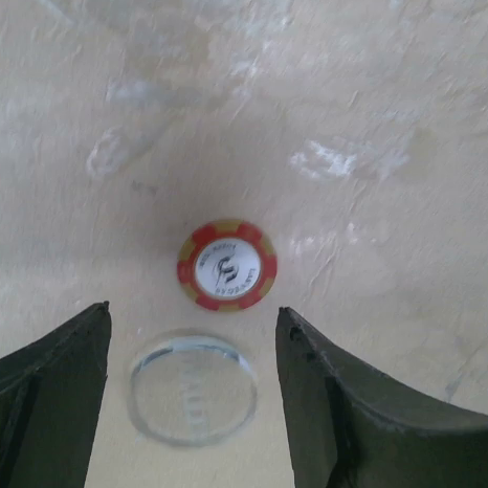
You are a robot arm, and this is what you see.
Query: quick check: the poker chip near (227, 263) left or right of the tool tip
Result: Right, no doubt.
Query: Looking down the gripper's axis, how far ahead of the tips is the poker chip near (227, 263)? I need it in m.
Result: I'd say 0.03 m.
